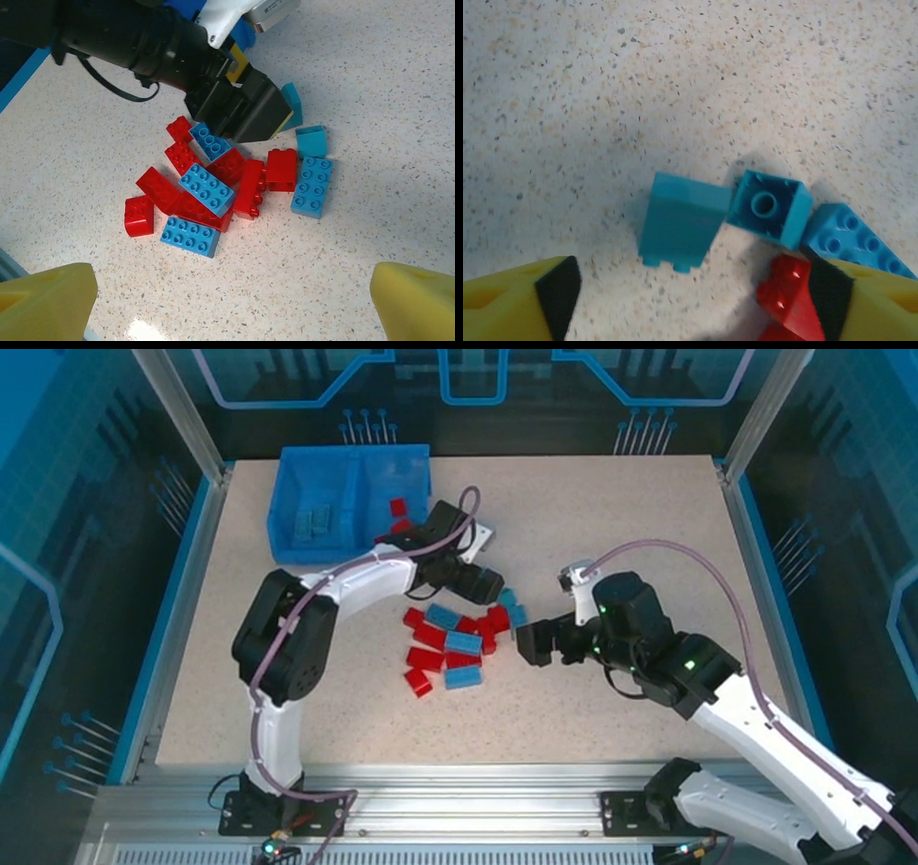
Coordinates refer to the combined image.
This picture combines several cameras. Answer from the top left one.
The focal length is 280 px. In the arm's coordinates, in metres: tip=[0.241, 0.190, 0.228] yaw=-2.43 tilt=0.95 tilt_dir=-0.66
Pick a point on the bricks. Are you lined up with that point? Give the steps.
Bricks: at (206, 188)
Where the gripper would land, going straight down: (290, 300)
Gap right in the image ≈ -0.076 m
Gap up in the image ≈ 0.113 m
Image right, in the arm's axes = (cos(yaw), sin(yaw)) = (cos(-2.43), sin(-2.43)) = (-0.757, -0.653)
Image up, in the arm's axes = (-sin(yaw), cos(yaw)) = (0.653, -0.757)
Move = gap right × image right + gap up × image up = -0.076 × (-0.757, -0.653) + 0.113 × (0.653, -0.757) = (0.131, -0.036) m
New position = tip + move = (0.241, 0.190) + (0.131, -0.036) = (0.372, 0.154) m
Length of the move = √(0.131² + (-0.036)²) = 0.136 m
Lined up (within 0.02 m)? 0.136 ≥ 0.02, so no
